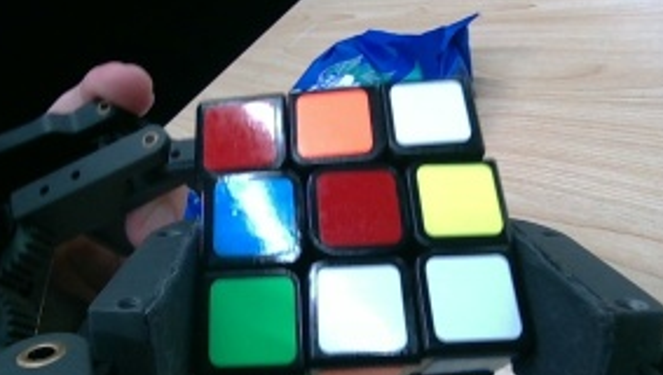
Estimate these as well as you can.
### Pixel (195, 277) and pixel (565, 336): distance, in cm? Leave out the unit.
5.8

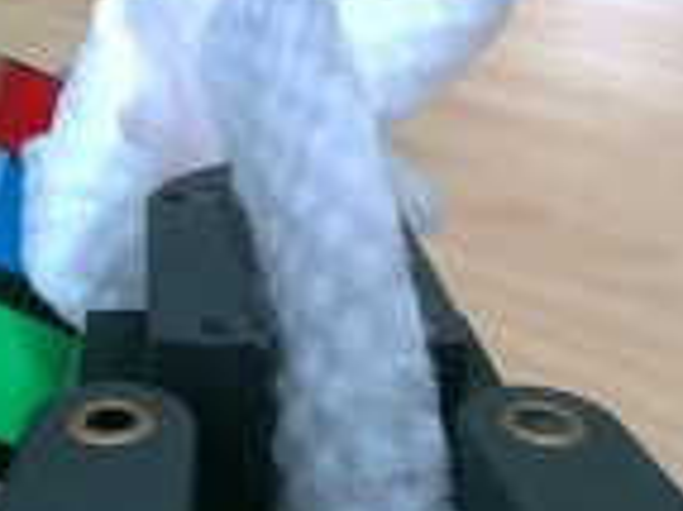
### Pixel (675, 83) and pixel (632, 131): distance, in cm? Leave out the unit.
3.8

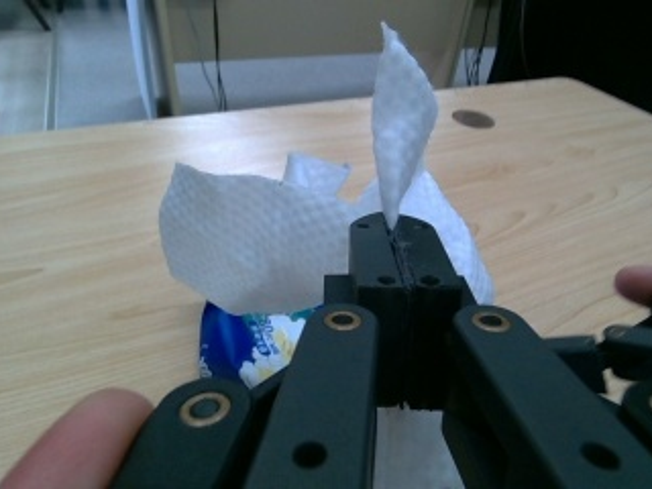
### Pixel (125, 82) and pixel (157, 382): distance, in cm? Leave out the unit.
229.1

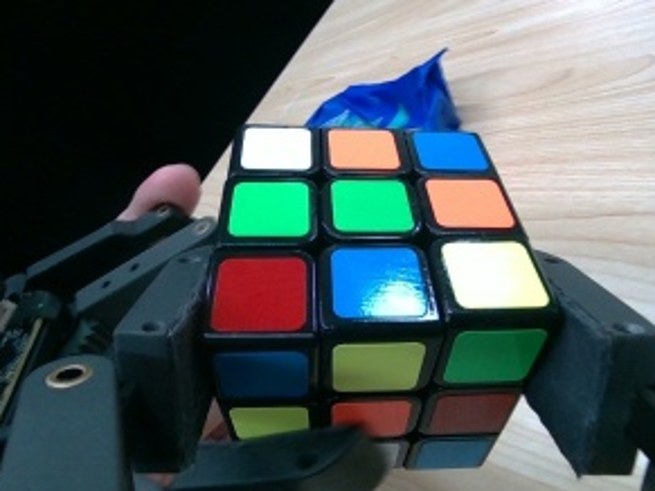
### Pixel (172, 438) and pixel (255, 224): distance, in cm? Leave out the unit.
3.5

